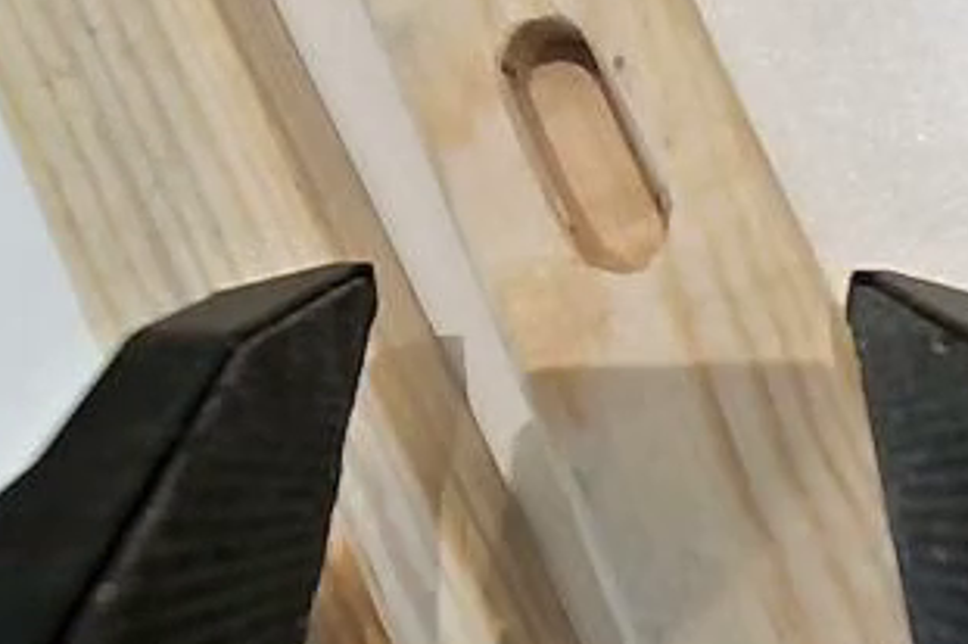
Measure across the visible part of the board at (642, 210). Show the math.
True size: about 3.6 cm
Edge pixels: (481, 274), (765, 162)
Size in pixels = sqrt((765 - 481)^2 + (274 - 162)^2) = 305 px
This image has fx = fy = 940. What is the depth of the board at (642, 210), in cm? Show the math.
Distance = focal length * true size / size in pixels = 940 * 3.6 / 305 = 11.1 cm
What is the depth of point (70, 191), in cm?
13.2
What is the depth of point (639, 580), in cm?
10.6
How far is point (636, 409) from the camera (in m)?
0.11
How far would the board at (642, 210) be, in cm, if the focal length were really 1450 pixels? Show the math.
Distance = focal length * true size / size in pixels = 1450 * 3.6 / 305 = 17.1 cm
